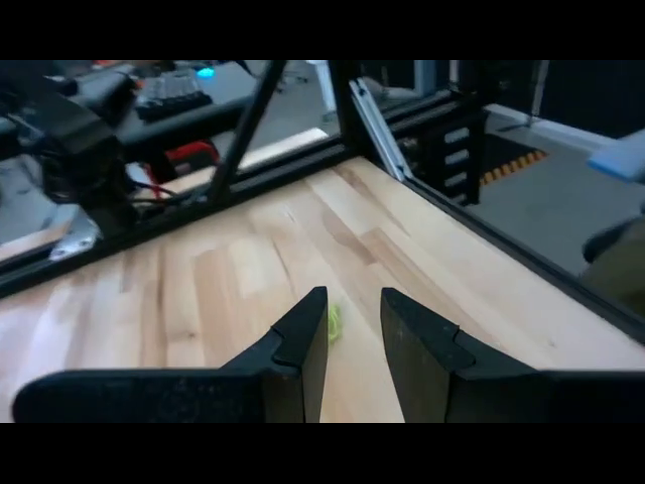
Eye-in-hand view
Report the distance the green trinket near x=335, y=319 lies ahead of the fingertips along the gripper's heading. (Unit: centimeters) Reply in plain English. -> 13.5 centimetres forward.
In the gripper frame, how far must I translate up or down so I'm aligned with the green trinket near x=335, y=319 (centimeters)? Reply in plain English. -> Around 9.4 centimetres down, I think.
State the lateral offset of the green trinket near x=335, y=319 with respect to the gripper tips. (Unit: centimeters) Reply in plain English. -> 0.3 centimetres left or so.
